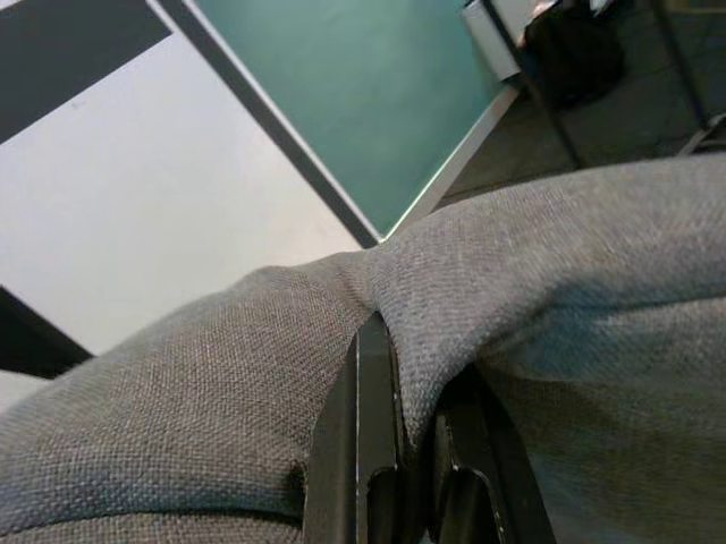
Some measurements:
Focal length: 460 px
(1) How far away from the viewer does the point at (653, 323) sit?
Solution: 66 millimeters or so.
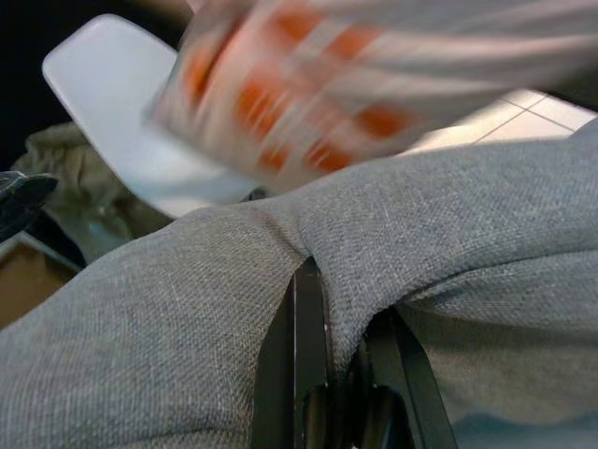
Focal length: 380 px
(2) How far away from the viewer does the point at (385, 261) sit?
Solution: 78 millimeters or so.
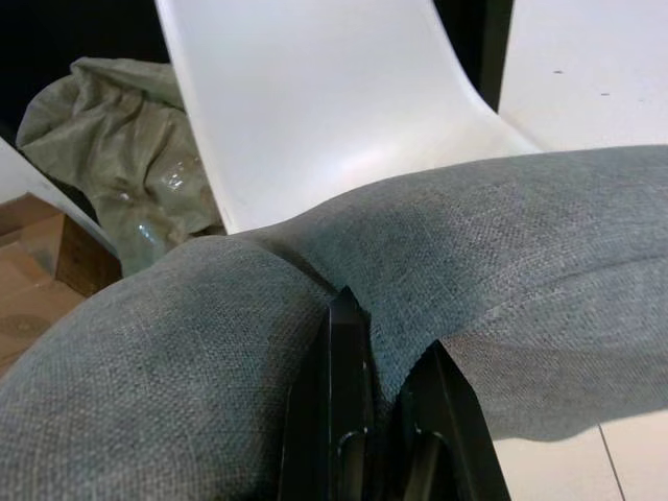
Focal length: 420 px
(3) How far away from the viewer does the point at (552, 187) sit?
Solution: 88 millimeters or so.
